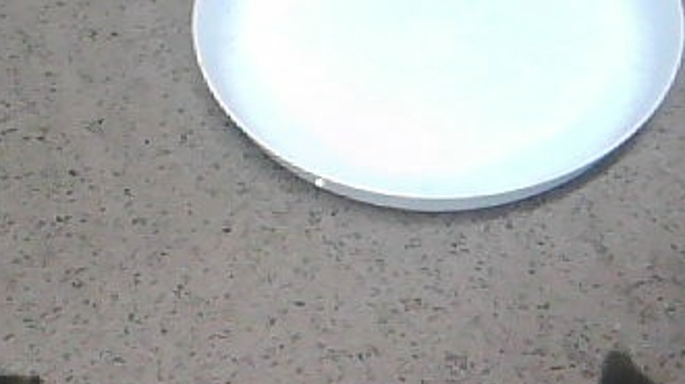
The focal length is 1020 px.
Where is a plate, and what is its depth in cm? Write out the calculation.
Location: (434, 32)
Edge pixels: (194, 34), (683, 34)
Size in the image = 683 - 194 = 489 px
Actual size ~ 18.1 cm
Distance from the camera = focal length * actual size / size in the image = 1020 * 18.1 / 489 = 37.8 cm
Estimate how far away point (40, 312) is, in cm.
33.7
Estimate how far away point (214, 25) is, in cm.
39.4
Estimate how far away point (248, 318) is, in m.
0.332
